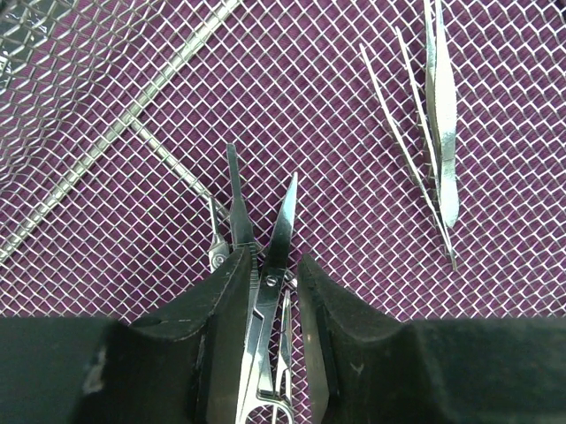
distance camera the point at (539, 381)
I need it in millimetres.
30 millimetres

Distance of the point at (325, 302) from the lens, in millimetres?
88 millimetres

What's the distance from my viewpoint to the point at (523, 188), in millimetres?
148 millimetres

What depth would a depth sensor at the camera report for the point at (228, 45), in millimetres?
132 millimetres

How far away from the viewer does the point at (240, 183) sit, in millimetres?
145 millimetres

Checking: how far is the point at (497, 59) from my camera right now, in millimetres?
134 millimetres

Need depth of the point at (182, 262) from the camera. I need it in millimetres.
155 millimetres

